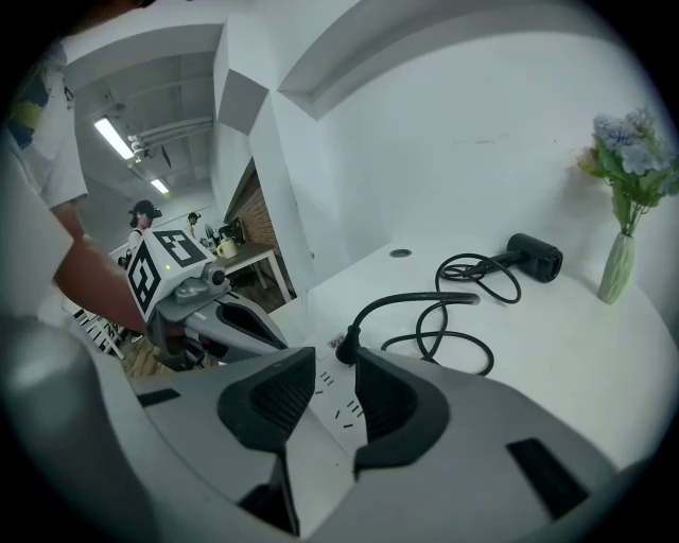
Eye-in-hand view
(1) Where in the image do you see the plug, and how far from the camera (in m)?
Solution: column 345, row 345, 0.147 m
